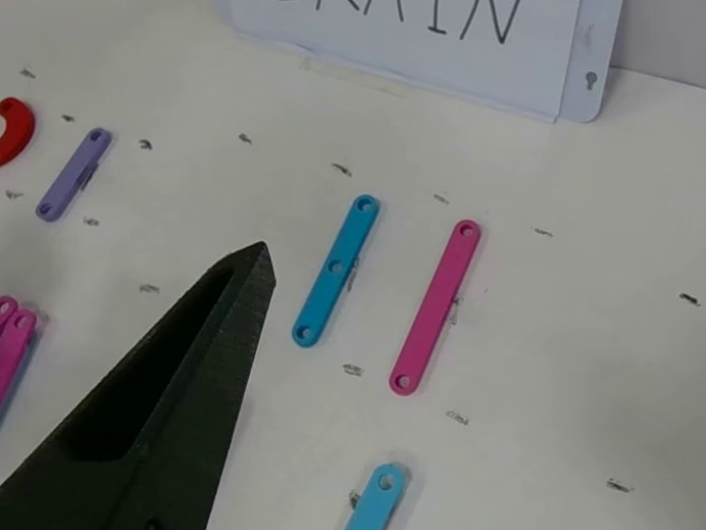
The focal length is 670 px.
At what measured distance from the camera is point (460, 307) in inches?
17.24

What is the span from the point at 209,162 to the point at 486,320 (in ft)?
0.853

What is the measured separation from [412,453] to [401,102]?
0.890ft

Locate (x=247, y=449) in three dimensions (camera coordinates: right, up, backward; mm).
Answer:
(-65, -118, -439)

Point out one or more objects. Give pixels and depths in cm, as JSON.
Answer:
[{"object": "loose red curve", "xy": [18, 138], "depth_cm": 61.2}, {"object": "purple bar", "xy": [71, 173], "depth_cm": 57.9}]

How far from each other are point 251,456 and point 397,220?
0.613 ft

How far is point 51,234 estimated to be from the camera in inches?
22.24

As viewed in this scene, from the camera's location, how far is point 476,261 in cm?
44.9

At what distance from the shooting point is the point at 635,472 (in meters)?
0.362

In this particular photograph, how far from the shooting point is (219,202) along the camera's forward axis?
533mm

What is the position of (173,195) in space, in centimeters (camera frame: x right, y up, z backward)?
(-13.4, 5.3, -54.8)

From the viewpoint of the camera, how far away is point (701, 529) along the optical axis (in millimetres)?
338

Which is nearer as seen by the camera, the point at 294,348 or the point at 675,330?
the point at 675,330

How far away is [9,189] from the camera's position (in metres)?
0.598

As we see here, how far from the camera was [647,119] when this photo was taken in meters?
0.458

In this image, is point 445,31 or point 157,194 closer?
point 445,31

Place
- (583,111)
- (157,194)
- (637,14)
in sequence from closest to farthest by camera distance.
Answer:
(637,14)
(583,111)
(157,194)

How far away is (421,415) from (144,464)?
34.0 cm
